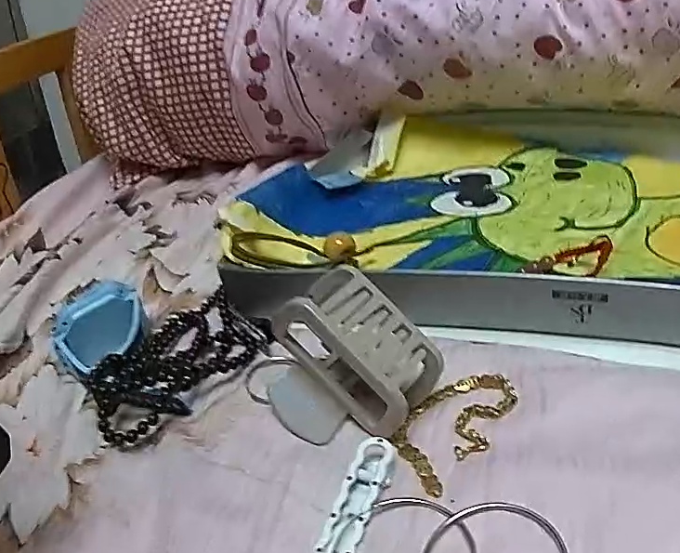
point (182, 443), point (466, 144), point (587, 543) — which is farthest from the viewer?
point (466, 144)

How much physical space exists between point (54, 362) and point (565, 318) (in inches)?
11.13

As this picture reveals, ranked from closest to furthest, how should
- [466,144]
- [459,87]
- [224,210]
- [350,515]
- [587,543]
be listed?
[587,543] < [350,515] < [224,210] < [459,87] < [466,144]

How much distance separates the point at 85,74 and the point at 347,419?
52.0 cm

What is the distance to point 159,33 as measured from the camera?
1.577ft

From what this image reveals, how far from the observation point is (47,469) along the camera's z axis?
0.755 ft

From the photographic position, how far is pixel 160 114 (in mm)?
526

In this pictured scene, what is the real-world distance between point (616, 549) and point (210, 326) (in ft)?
0.759

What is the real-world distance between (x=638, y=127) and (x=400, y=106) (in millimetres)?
183

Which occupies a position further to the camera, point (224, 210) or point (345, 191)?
point (345, 191)

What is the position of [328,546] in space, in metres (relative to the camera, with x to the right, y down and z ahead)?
(-0.005, 0.084, 0.166)

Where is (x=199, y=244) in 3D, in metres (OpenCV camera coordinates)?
(-0.098, -0.025, 0.395)

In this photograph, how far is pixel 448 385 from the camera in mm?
226

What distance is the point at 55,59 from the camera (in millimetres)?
640

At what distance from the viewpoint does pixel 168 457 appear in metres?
0.217

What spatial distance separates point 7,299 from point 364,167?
0.934ft

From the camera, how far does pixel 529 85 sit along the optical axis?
1.239ft

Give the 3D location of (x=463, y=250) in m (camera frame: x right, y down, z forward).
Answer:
(0.068, -0.016, 0.318)

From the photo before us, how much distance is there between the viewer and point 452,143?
448 mm

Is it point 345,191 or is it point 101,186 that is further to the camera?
point 101,186

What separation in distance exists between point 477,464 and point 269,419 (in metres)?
0.088

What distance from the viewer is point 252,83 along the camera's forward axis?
452 millimetres

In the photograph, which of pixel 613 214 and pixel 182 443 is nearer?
pixel 182 443
